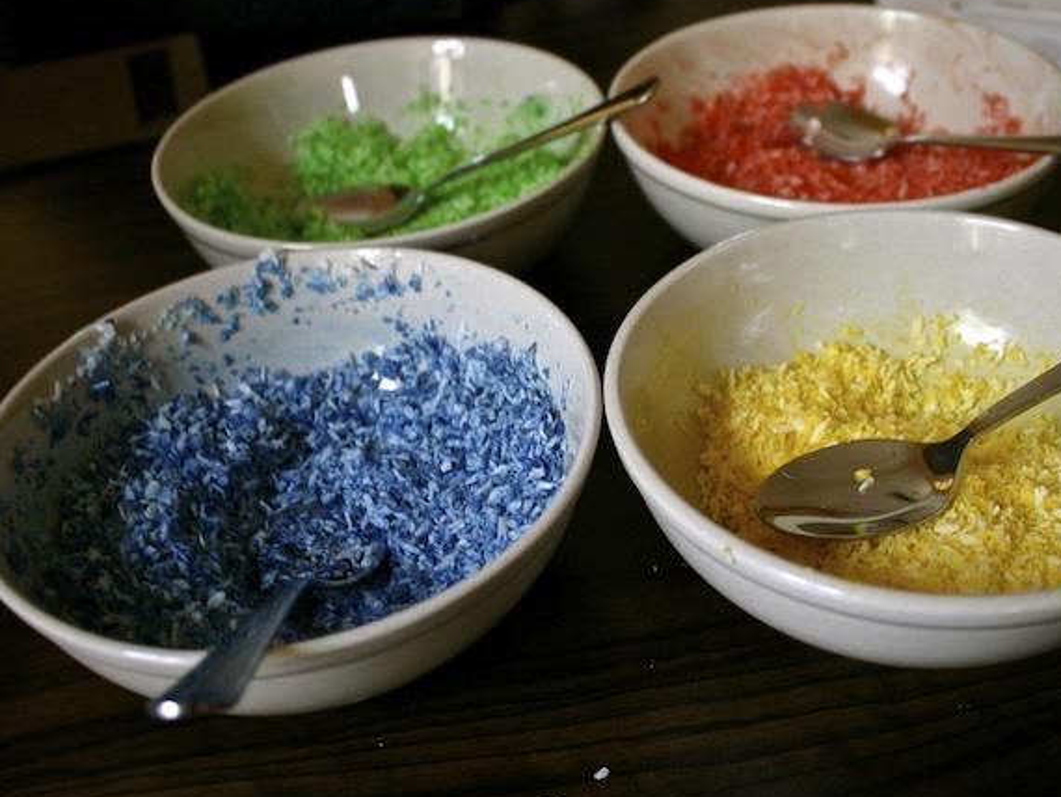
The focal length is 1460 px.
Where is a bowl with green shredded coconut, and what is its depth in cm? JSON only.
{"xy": [382, 140], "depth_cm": 51.8}
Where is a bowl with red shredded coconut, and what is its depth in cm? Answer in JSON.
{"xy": [847, 60], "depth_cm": 52.8}
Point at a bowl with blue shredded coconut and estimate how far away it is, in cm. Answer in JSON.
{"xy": [285, 468], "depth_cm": 37.8}
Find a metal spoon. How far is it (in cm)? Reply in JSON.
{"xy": [929, 468], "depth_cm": 34.8}
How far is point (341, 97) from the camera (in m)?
0.523
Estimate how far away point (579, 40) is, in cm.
59.4
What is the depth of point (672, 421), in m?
0.370
